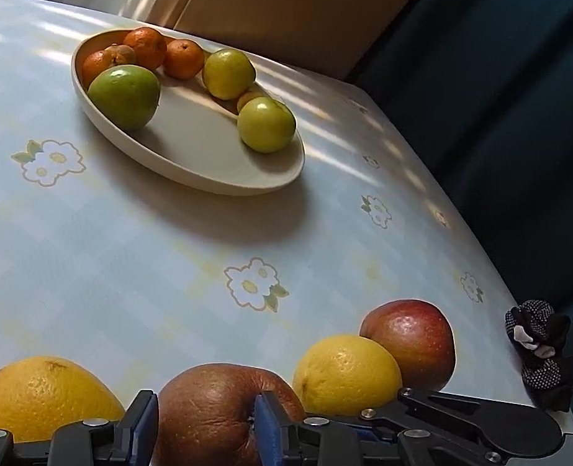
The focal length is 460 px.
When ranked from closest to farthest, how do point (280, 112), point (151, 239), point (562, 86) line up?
point (151, 239) → point (280, 112) → point (562, 86)

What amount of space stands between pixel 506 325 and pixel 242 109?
1.222 ft

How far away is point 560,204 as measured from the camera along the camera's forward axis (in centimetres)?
60.3

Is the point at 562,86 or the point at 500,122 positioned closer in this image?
the point at 562,86

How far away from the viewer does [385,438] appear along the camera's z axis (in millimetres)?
187

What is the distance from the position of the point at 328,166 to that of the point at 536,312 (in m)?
0.279

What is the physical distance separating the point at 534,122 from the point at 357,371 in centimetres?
56.1

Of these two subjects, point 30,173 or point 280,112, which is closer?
point 30,173

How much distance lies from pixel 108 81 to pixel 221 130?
12.1 cm

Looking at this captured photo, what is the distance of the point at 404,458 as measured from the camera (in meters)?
0.088

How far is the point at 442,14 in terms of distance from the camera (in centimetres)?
65.3

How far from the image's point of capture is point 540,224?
627 millimetres

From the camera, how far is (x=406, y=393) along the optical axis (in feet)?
0.709

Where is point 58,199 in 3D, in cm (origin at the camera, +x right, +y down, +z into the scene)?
(-12.7, -2.1, 23.8)

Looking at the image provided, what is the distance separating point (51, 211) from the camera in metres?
0.230

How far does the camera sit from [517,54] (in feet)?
2.003

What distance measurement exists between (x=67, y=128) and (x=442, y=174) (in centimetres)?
59.7

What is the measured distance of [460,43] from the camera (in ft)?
2.178

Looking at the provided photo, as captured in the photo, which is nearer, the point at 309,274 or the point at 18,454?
the point at 18,454

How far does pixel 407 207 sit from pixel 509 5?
402 mm

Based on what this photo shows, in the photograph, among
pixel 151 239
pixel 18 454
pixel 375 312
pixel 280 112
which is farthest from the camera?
pixel 280 112

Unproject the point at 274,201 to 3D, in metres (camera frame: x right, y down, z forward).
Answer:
(-0.009, -0.024, 0.363)

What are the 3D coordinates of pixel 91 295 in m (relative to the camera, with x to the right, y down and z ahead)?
(-0.096, 0.030, 0.214)
